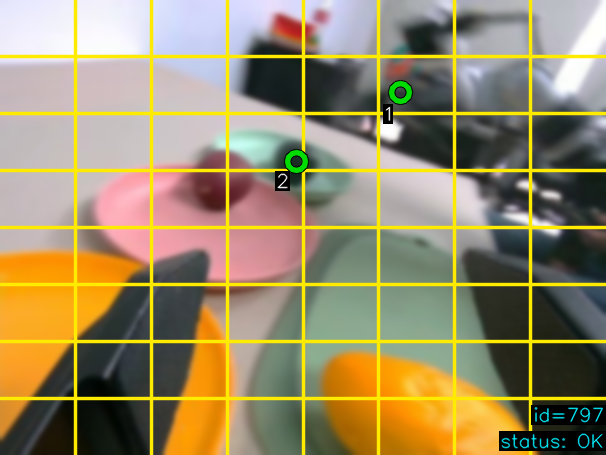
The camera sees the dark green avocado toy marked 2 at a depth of 46 cm.
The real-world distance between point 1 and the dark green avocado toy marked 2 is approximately 14 cm.
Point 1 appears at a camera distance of 42 cm.
